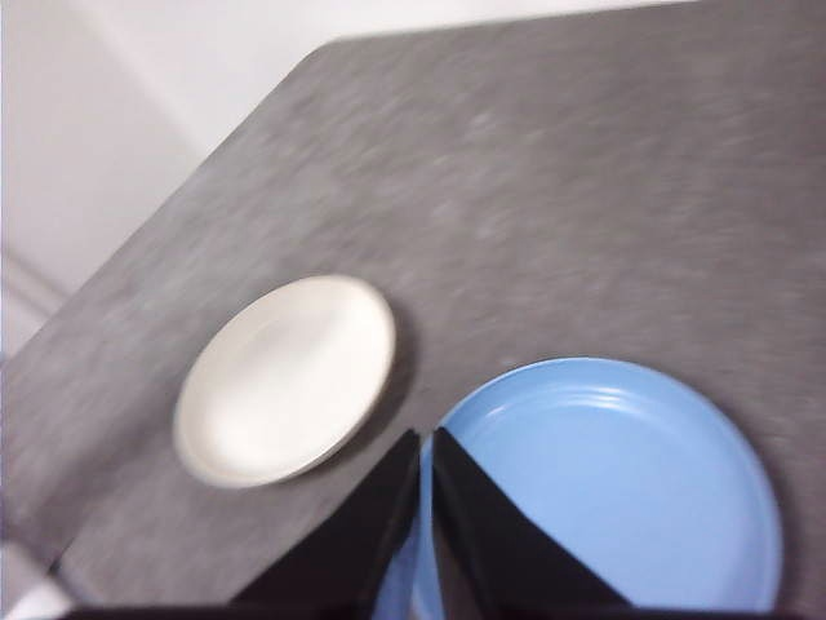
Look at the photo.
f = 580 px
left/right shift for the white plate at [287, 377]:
11.7 centimetres to the left
